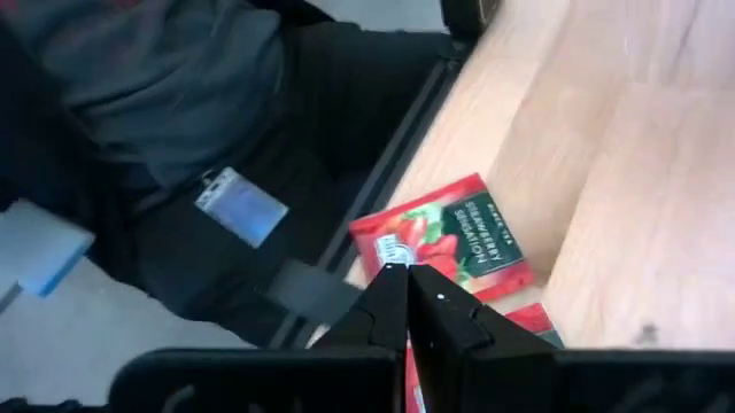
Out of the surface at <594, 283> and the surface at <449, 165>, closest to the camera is the surface at <594, 283>.
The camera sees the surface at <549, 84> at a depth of 22.1 centimetres.
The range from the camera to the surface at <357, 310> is 7.4 centimetres.
